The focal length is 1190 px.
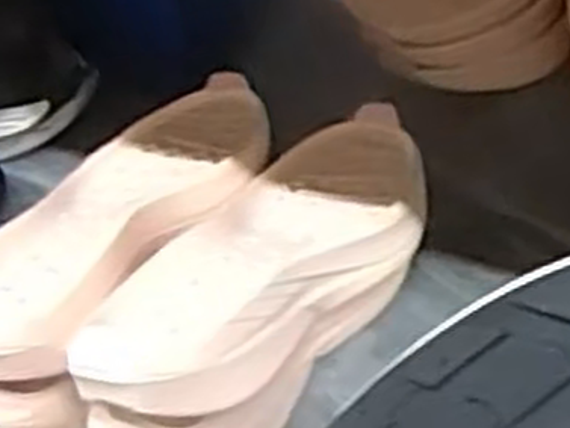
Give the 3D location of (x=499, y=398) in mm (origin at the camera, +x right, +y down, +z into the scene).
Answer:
(45, 38, 251)

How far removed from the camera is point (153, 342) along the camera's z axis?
1.722 ft

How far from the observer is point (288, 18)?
2.768 ft

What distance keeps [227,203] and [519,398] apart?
1.372 ft

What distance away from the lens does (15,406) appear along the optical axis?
1.898ft

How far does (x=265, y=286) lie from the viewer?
1.810ft

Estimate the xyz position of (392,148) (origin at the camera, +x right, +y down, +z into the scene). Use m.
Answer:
(0.063, -0.039, 0.701)

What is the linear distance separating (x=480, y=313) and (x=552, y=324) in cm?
1.5

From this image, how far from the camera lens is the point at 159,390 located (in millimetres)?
514

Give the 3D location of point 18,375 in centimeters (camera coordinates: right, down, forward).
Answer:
(-12.4, 7.5, 55.5)

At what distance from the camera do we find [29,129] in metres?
0.788

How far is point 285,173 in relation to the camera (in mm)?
696

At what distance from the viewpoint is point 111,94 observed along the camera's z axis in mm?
818

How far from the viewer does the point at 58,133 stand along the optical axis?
2.674 ft
